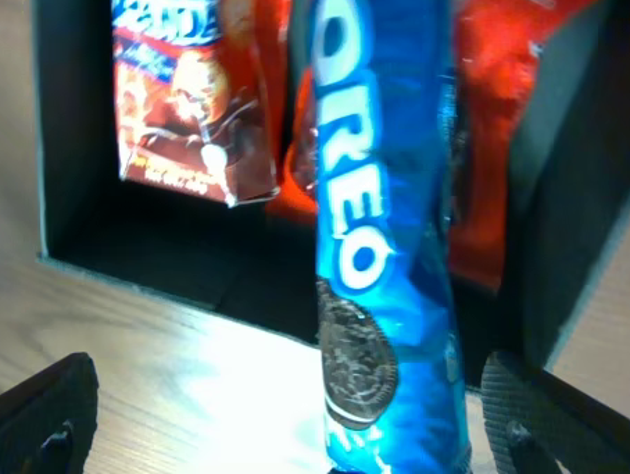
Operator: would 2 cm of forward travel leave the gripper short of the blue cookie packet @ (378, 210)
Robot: Yes.
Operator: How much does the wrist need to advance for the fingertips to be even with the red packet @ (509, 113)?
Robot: 96 mm forward.
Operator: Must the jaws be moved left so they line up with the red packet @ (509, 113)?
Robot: No.
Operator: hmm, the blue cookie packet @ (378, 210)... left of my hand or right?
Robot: Right, judging by the image.
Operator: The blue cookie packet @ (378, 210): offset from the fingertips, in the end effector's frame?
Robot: Go 24 mm right, 26 mm up and 35 mm forward.
